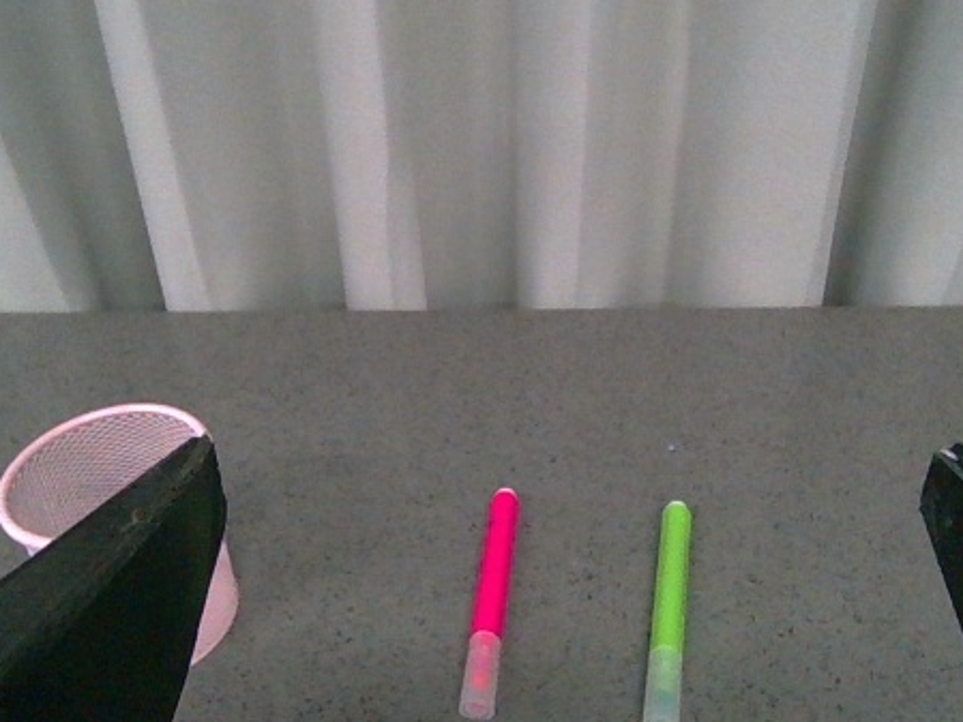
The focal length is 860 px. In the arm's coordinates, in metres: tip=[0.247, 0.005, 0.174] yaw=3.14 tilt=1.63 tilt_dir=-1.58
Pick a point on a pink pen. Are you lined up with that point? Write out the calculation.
Pink pen: pixel (490, 600)
Going straight down, the gripper lands: below the picture
Error right in the picture ~ -0.016 m
Error up in the picture ~ 0.221 m
Picture right, in the arm's axes = (cos(yaw), sin(yaw)) = (cos(3.14), sin(3.14)) = (-1.000, 0.002)
Picture up, in the arm's axes = (-sin(yaw), cos(yaw)) = (-0.002, -1.000)
Move = error right * picture right + error up * picture up = -0.016 * (-1.000, 0.002) + 0.221 * (-0.002, -1.000) = (0.016, -0.221) m
Goal = tip + move = (0.247, 0.005) + (0.016, -0.221) = (0.263, -0.216) m
Length of the move = sqrt(0.016**2 + (-0.221)**2) = 0.222 m
Lined up (within 0.02 m)? 0.222 >= 0.02, so no
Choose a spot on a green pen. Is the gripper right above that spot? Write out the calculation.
Green pen: pixel (668, 613)
Going straight down, the gripper lands: below the picture
Error right in the picture ~ 0.070 m
Error up in the picture ~ 0.212 m
Picture right, in the arm's axes = (cos(yaw), sin(yaw)) = (cos(3.14), sin(3.14)) = (-1.000, 0.002)
Picture up, in the arm's axes = (-sin(yaw), cos(yaw)) = (-0.002, -1.000)
Move = error right * picture right + error up * picture up = 0.070 * (-1.000, 0.002) + 0.212 * (-0.002, -1.000) = (-0.070, -0.212) m
Goal = tip + move = (0.247, 0.005) + (-0.070, -0.212) = (0.177, -0.207) m
Length of the move = sqrt((-0.070)**2 + (-0.212)**2) = 0.223 m
Lined up (within 0.02 m)? 0.223 >= 0.02, so no
